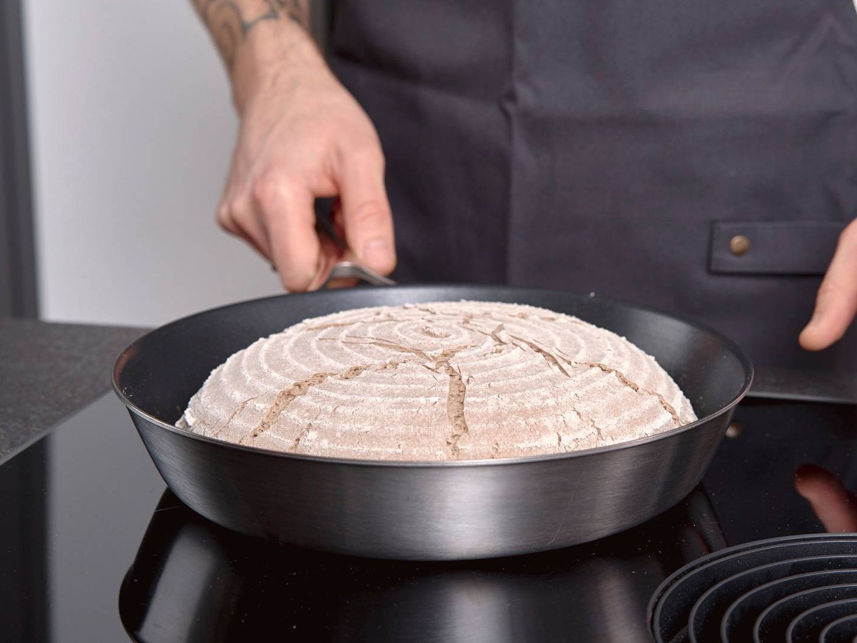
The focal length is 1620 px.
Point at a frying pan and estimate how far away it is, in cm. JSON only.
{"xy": [429, 485], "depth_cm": 63.5}
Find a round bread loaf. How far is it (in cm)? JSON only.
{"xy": [438, 388], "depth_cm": 71.2}
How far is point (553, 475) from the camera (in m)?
0.642
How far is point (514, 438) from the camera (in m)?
0.691
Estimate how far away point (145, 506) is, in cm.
74.3
